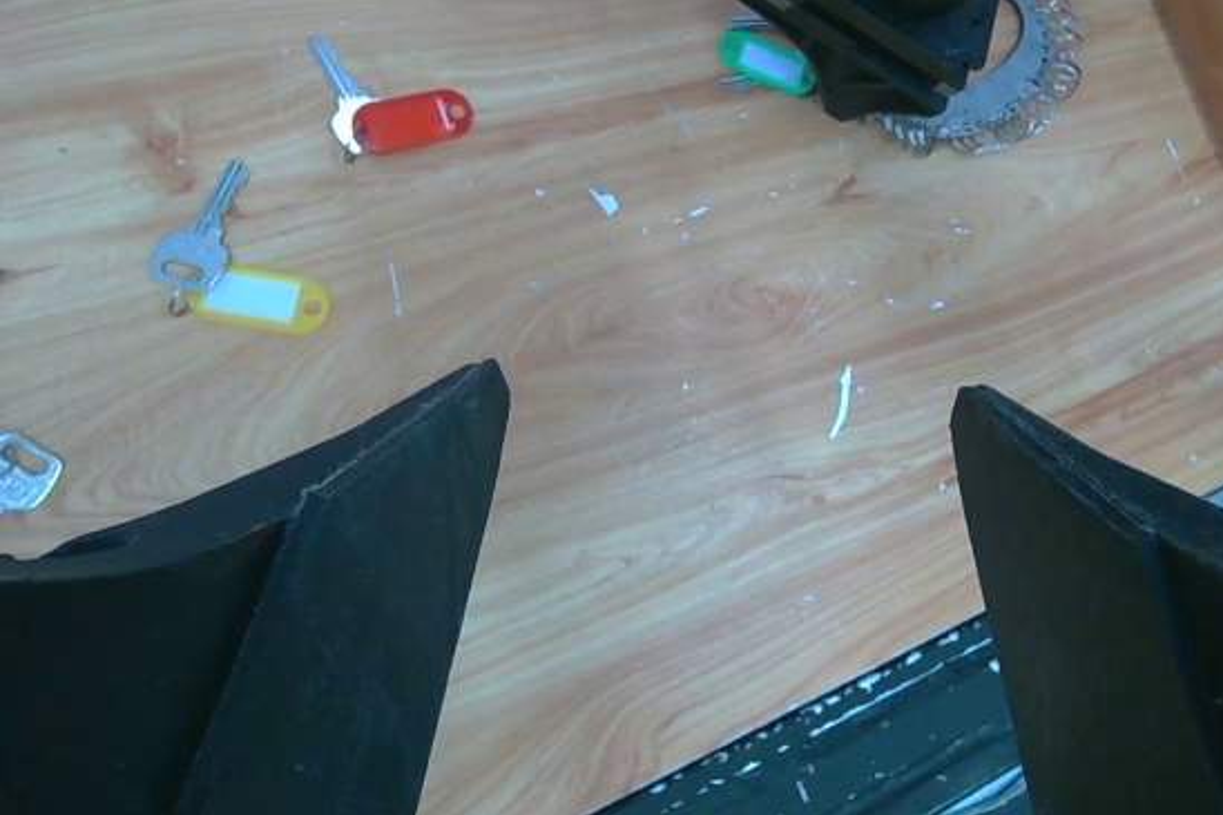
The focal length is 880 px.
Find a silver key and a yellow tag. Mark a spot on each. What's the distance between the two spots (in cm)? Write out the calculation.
Silver key: at (190, 257), depth ~ 31.9 cm
Yellow tag: at (251, 298), depth ~ 32.3 cm
Gap across the image ~ 2.5 cm
Depth gap = 32.3 - 31.9 = 0.4 cm
Straight-line distance = sqrt(gap across the image**2 + depth gap**2) = sqrt(2.5**2 + 0.4**2) = 2.5 cm
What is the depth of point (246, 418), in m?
0.315
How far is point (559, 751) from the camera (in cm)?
32.4
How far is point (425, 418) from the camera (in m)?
0.118
